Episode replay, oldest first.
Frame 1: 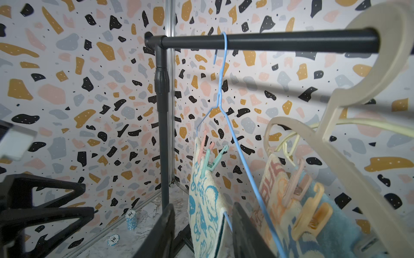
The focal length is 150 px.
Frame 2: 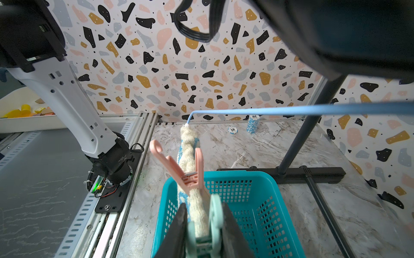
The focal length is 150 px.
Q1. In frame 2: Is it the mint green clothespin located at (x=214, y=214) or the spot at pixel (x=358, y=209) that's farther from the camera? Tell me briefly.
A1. the spot at pixel (x=358, y=209)

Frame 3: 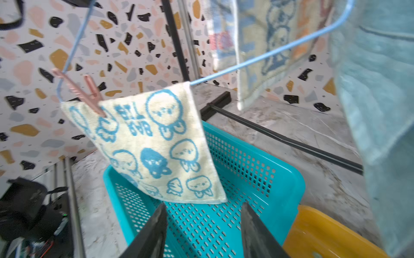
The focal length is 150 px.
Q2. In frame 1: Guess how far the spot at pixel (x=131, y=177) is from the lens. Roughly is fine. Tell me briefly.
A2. About 73 cm from the camera.

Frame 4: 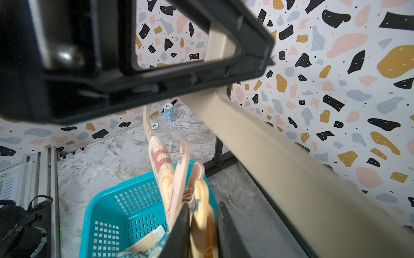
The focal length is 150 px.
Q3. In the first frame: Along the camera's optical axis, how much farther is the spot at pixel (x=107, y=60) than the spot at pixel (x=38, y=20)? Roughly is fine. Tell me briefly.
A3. by 14 cm

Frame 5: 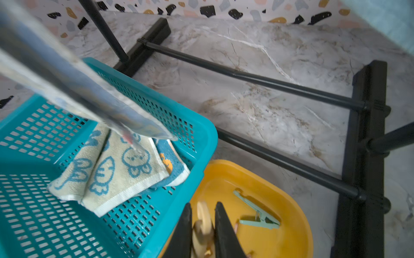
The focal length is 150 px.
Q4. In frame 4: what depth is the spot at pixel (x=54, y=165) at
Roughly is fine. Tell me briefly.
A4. Looks like 49 cm.

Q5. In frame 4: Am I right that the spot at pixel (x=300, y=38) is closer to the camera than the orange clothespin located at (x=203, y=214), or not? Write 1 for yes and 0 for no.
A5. 0

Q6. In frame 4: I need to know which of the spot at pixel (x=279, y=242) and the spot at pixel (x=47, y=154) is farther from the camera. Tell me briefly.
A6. Farther: the spot at pixel (x=47, y=154)

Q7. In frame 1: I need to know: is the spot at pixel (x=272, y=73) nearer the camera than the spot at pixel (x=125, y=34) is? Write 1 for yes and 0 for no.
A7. 1

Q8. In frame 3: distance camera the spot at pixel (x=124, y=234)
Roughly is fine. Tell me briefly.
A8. Somewhere near 23 cm.

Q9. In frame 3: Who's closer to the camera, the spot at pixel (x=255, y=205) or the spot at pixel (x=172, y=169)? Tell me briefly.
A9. The nearer one is the spot at pixel (x=172, y=169).

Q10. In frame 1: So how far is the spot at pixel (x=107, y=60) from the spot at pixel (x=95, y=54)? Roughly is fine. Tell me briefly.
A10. ~4 cm

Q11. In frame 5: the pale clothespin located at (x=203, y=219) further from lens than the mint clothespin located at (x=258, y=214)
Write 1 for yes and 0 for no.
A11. 0

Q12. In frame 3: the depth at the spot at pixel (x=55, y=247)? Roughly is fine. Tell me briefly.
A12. Around 33 cm.

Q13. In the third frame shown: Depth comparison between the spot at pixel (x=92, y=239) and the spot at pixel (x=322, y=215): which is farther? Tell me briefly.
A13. The spot at pixel (x=92, y=239) is the farther one.

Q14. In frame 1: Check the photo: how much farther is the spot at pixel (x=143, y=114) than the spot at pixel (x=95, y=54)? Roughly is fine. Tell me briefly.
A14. My estimate is 19 cm.

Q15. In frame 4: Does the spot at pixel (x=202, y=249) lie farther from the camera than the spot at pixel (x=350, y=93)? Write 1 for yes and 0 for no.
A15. 0

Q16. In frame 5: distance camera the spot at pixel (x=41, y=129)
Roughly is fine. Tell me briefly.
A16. Estimated at 29 cm.

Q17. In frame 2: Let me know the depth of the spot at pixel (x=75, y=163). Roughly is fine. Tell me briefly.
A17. Maybe 50 cm.

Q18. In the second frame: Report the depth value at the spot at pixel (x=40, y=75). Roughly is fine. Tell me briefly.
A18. The spot at pixel (x=40, y=75) sits about 24 cm away.

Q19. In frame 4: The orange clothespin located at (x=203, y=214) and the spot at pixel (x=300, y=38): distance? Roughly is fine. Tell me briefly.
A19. Approximately 53 cm.

